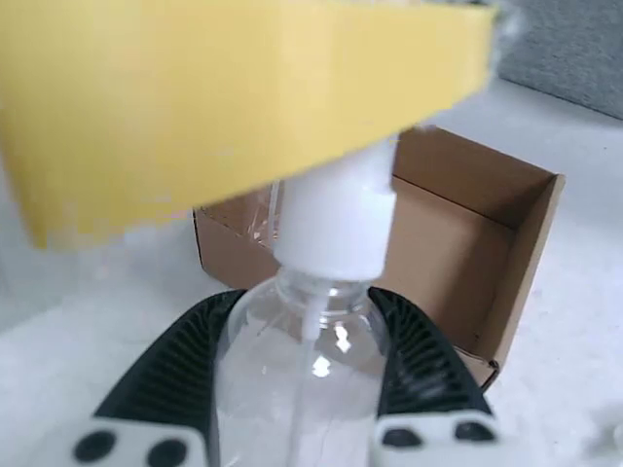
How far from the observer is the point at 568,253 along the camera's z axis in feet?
1.066

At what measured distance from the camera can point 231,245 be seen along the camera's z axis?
0.224 meters

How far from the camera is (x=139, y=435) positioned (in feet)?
0.239

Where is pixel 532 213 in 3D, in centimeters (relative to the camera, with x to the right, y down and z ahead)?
(13.9, -1.3, 28.6)

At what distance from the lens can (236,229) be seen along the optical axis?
25.3cm

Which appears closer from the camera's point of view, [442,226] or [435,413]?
[435,413]

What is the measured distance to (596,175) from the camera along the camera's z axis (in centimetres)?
39.8

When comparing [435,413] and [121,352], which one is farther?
[121,352]

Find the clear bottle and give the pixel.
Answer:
(303, 390)

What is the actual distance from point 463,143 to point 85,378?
261 mm

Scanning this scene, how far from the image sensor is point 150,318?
9.30 inches

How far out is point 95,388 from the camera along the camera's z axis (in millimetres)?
207

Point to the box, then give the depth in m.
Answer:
(467, 234), 0.318 m

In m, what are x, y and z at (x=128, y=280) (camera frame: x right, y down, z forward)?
(-0.109, 0.027, 0.251)

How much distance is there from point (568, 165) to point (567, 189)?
3.8 centimetres

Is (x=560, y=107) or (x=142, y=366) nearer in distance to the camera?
(x=142, y=366)

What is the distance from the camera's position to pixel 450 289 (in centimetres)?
28.2

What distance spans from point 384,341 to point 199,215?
141 millimetres

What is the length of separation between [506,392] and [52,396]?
0.744 feet
